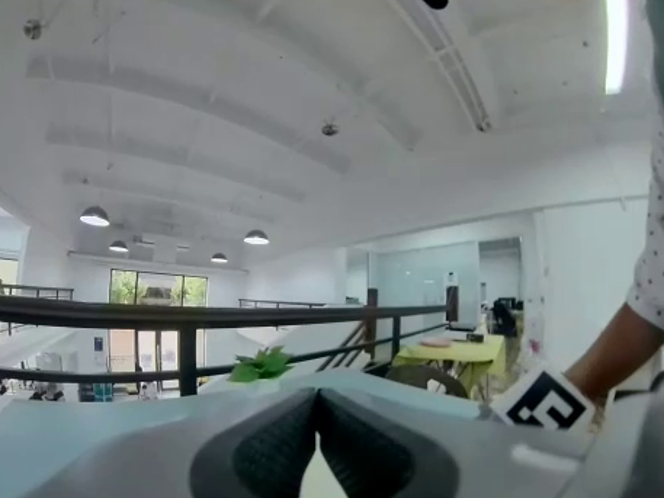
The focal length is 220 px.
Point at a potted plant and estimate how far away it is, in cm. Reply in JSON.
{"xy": [263, 368], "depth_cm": 54.7}
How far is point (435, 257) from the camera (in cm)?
489.9
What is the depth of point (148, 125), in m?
2.787
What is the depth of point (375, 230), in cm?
414.6
